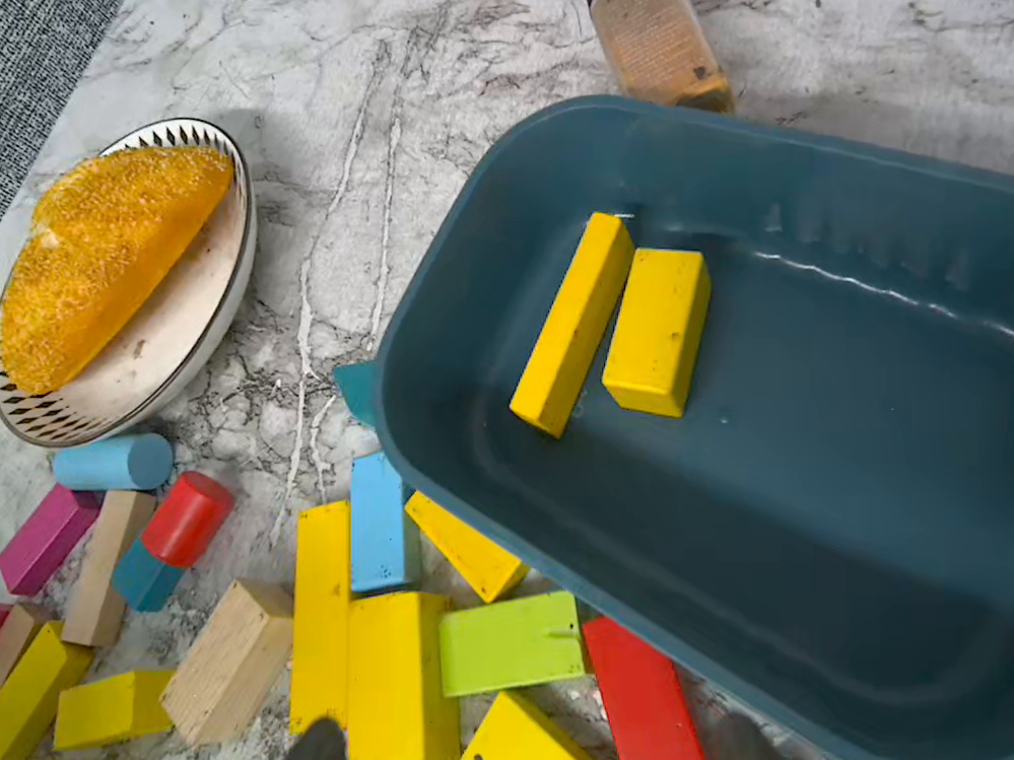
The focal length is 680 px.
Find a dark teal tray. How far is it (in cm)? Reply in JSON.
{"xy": [889, 540], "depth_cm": 24.2}
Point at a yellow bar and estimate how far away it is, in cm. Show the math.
Pixel: (598, 270)
Endpoints: (533, 424), (618, 220)
Apparent size = sqrt((618 - 533)**2 + (424 - 220)**2) = 221 px
Physical size ~ 9.1 cm
Distance from the camera = focal length * physical size / apparent size = 680 * 9.1 / 221 = 28.0 cm
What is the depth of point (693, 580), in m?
0.261
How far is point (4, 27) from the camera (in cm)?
59.8
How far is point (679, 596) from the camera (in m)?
0.258
